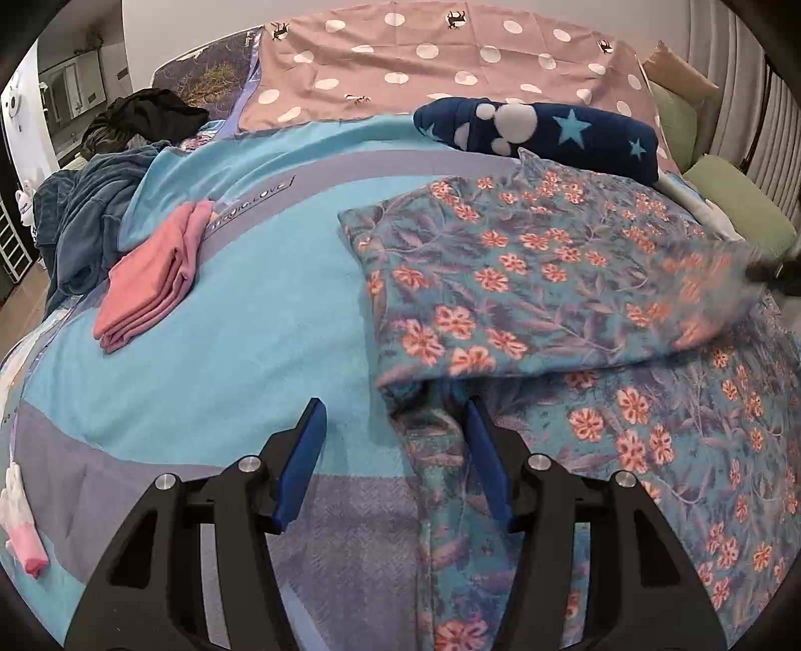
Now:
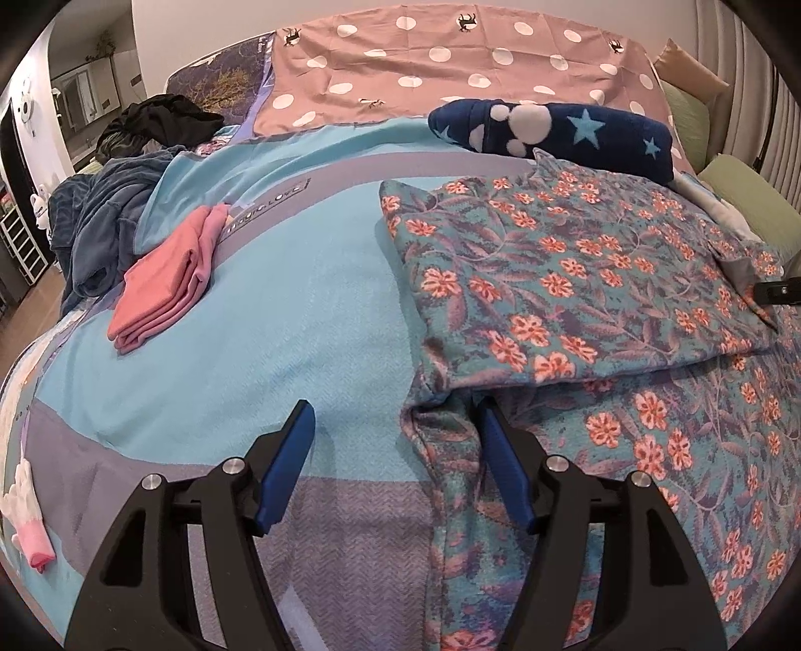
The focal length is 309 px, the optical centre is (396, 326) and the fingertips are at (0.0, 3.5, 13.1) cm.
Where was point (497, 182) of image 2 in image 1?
[481, 182]
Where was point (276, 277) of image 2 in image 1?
[259, 279]
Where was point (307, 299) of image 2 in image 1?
[291, 302]
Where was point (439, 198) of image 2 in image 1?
[423, 200]
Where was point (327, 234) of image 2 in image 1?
[310, 235]
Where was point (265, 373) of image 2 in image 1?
[254, 372]
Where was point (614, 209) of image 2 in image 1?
[598, 209]
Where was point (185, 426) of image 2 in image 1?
[176, 426]
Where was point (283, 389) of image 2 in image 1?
[273, 387]
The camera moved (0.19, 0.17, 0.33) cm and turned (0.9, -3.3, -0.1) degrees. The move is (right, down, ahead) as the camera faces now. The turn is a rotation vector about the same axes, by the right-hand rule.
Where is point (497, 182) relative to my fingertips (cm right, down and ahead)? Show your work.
Same point in image 1: (481, 182)
Lens distortion: too large to triangulate
Estimated depth ≈ 23.1 cm
Right of the camera ≈ 8.5 cm
Down from the camera ≈ -12.2 cm
From the fingertips = (right, down, depth) - fingertips = (8.5, -12.2, 23.1) - (0.0, 3.5, 13.1) = (8.5, -15.7, 10.0) cm
Between the fingers? no
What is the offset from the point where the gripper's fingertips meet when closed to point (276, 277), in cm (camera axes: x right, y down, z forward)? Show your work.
Same point in image 1: (259, 279)
Lens distortion: small
Without the rotation = (259, 279) rotated by (-0.9, 3.3, 0.1) degrees = (280, 285)
Parallax in y = 285 - 277 = 8 px, too small to triangulate
Estimated depth ≈ 21.8 cm
Right of the camera ≈ -9.1 cm
Down from the camera ≈ -3.7 cm
From the fingertips = (right, down, depth) - fingertips = (-9.1, -3.7, 21.8) - (0.0, 3.5, 13.1) = (-9.1, -7.2, 8.7) cm
Between the fingers? no
